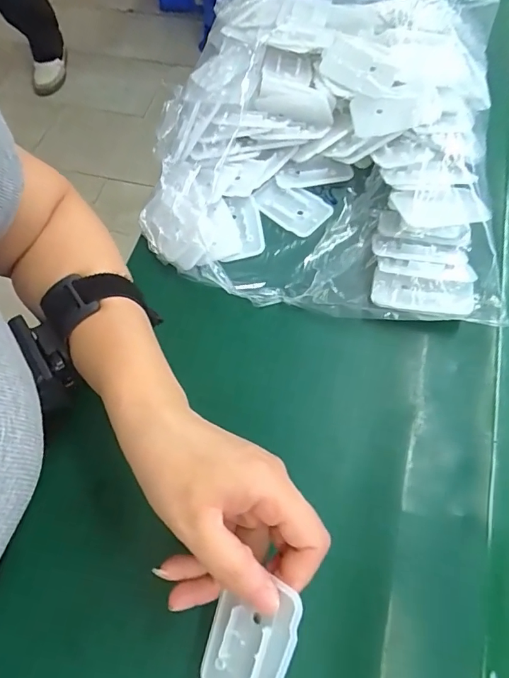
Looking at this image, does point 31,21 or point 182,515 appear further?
point 31,21

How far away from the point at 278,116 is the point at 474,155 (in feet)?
0.55

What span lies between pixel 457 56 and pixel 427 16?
0.04 metres

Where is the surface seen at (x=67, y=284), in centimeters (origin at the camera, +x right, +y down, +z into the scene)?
(-11.6, -3.4, 27.9)

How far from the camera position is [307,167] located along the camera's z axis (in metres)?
0.42

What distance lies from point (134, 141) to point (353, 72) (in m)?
1.31

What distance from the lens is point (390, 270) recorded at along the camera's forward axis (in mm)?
353

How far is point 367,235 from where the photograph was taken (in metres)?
0.37

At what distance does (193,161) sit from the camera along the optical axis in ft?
1.34

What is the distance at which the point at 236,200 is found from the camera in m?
0.41

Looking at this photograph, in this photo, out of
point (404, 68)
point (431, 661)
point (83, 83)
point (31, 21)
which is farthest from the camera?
point (83, 83)

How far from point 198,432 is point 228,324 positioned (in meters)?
0.15

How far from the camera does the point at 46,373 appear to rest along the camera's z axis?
0.27 meters

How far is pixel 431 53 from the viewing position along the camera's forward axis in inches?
15.48

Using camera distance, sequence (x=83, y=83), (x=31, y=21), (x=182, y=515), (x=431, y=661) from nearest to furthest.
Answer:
(x=182, y=515), (x=431, y=661), (x=31, y=21), (x=83, y=83)

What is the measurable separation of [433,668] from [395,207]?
302 mm

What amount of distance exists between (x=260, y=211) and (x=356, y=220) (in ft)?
0.27

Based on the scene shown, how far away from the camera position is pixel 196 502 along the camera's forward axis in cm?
21.4

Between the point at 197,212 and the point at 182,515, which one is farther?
the point at 197,212

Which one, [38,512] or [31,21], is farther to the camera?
[31,21]

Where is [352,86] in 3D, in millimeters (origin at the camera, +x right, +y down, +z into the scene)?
(81, -211, 392)

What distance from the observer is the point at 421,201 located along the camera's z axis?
35.6 cm

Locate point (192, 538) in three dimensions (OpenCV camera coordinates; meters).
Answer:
(-0.029, 0.094, 0.216)
